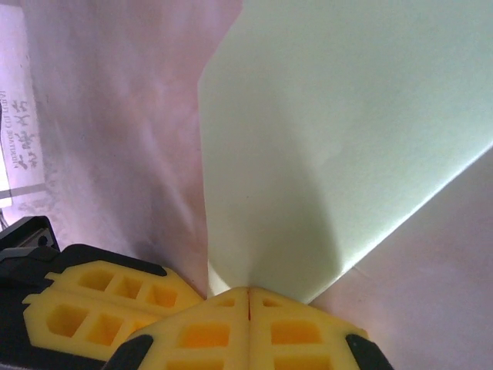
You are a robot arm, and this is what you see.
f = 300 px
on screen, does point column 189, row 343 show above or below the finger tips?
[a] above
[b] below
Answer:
[b] below
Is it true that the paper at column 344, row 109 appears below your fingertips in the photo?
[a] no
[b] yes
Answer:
[a] no
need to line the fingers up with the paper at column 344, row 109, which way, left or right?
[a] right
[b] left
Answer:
[a] right
